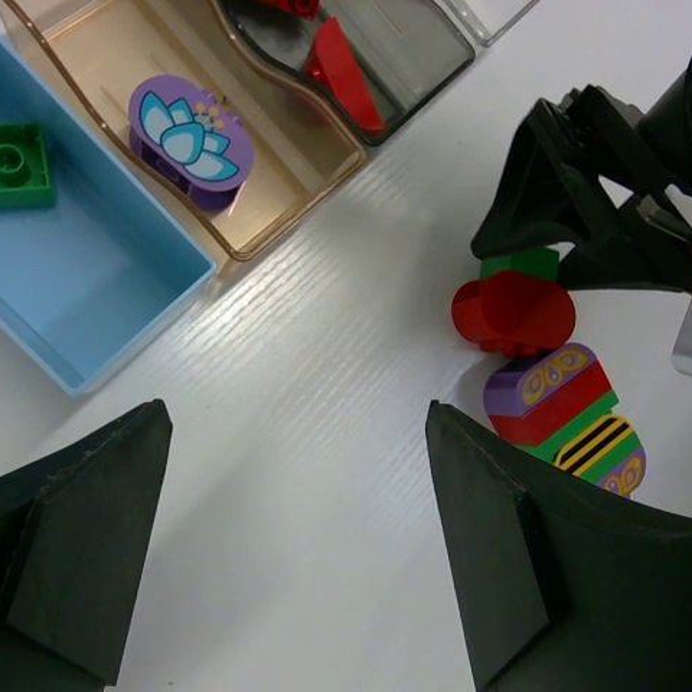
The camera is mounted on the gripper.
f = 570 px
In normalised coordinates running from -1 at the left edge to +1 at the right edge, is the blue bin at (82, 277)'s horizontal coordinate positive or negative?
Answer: negative
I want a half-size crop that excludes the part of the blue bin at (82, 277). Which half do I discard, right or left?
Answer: left
